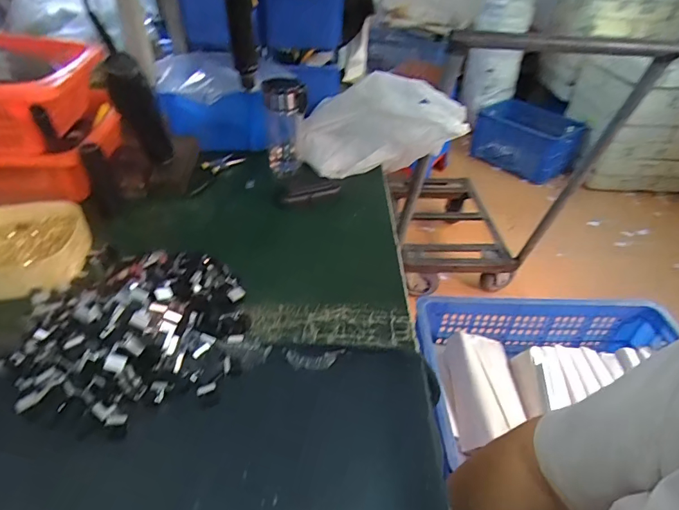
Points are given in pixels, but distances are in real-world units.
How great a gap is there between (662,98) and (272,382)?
2.40m

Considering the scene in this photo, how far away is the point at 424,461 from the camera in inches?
14.72

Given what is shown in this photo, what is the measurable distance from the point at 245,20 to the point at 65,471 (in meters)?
0.67

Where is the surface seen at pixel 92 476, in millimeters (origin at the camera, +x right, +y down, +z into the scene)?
(-202, 180, 346)

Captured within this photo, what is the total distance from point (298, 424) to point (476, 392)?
437mm

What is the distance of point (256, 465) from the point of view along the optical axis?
0.36m

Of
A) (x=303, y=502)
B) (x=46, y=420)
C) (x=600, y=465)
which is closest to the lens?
(x=600, y=465)

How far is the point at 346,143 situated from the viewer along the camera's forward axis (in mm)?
754

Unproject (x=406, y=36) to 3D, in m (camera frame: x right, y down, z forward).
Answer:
(0.360, -1.182, 2.298)

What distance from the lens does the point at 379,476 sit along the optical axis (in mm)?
366

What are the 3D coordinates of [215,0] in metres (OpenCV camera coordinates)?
(-0.228, -0.465, 0.776)

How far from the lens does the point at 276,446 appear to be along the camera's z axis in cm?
37.7

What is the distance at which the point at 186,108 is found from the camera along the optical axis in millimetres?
757

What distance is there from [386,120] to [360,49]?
0.49 meters

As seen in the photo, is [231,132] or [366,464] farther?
[231,132]

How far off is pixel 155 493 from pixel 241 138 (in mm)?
628

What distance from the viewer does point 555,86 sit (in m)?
2.37

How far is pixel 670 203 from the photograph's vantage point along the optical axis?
7.010 ft

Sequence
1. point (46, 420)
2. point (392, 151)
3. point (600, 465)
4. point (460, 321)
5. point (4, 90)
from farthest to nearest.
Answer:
point (460, 321) > point (392, 151) > point (4, 90) > point (46, 420) > point (600, 465)

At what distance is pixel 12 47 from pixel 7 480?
0.71m

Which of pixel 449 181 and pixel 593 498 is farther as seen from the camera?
pixel 449 181

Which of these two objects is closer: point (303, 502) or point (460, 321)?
point (303, 502)

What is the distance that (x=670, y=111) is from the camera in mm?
2080
